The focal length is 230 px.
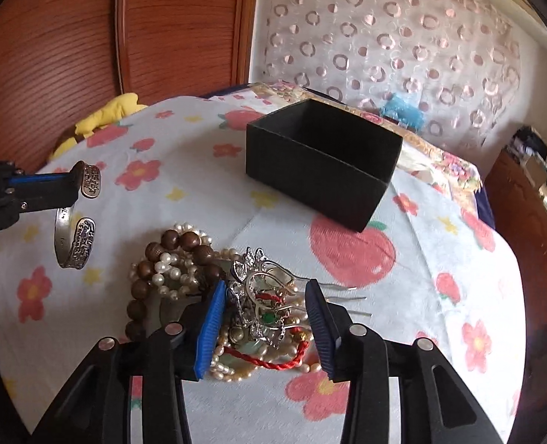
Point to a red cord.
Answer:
[269, 365]

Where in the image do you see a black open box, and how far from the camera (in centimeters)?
(320, 171), 17.6 centimeters

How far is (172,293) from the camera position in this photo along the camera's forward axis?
124 mm

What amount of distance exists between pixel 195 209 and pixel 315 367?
0.153 meters

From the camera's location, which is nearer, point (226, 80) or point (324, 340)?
point (324, 340)

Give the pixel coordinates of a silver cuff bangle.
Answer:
[76,234]

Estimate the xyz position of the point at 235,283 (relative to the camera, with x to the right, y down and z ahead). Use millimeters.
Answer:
(-20, 33, 120)

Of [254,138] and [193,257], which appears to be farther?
[254,138]

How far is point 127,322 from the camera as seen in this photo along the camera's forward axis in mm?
118

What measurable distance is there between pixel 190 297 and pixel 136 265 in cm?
5.3

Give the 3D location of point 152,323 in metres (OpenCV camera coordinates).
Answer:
(-0.076, 0.064, 0.122)

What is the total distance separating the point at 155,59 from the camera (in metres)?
0.675

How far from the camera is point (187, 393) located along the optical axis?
9.7cm

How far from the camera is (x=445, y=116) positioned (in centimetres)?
136.1

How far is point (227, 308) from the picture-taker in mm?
117

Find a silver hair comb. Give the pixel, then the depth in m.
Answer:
[240, 270], 0.126 m

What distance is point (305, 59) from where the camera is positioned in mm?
1681

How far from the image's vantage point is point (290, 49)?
1.669 metres

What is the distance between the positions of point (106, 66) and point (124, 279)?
2.886 feet

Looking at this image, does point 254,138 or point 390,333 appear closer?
point 390,333

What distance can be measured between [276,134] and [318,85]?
2031 millimetres
